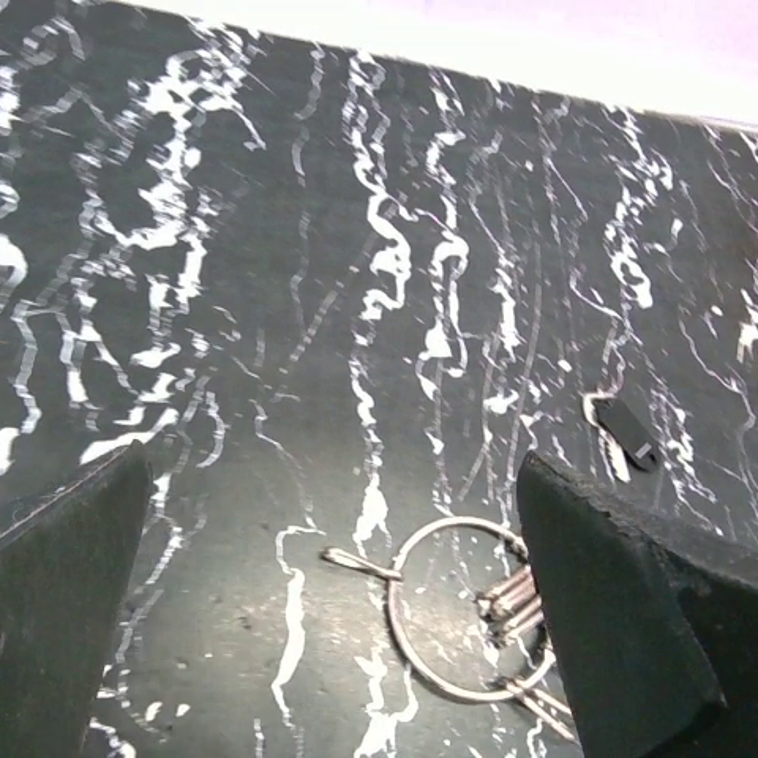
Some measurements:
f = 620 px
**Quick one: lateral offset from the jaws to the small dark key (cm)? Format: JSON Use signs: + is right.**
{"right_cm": 16.4}

